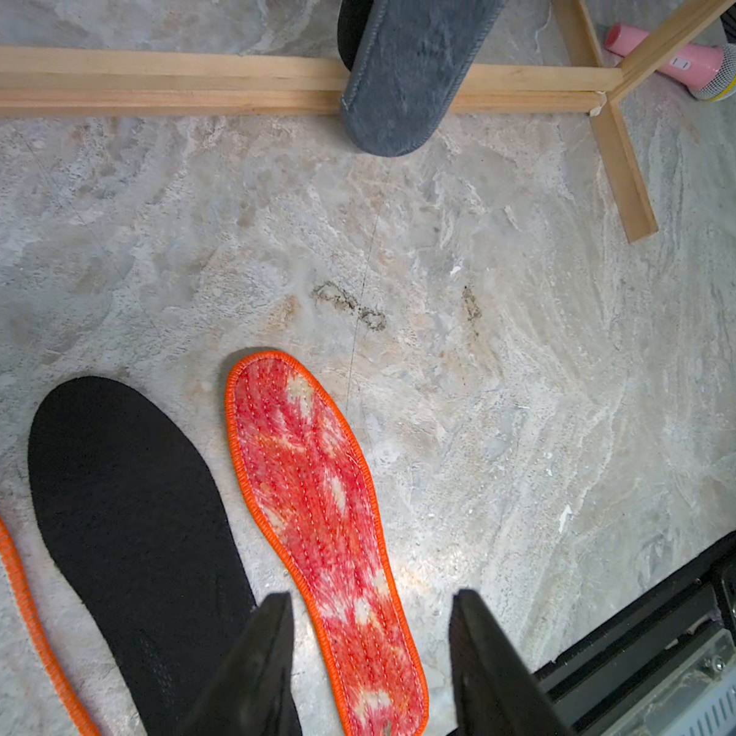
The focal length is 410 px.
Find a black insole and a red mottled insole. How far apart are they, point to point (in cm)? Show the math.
Black insole: at (133, 525), depth ≈ 21.5 cm
Red mottled insole: at (305, 479), depth ≈ 25.2 cm
Offset across the image ≈ 8.5 cm
Depth offset = 25.2 - 21.5 = 3.7 cm
Total distance = √(offset across the image² + depth offset²) = √(8.5² + 3.7²) = 9.3 cm
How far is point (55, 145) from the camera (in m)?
0.23
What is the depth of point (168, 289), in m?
0.24
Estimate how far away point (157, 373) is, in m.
0.23
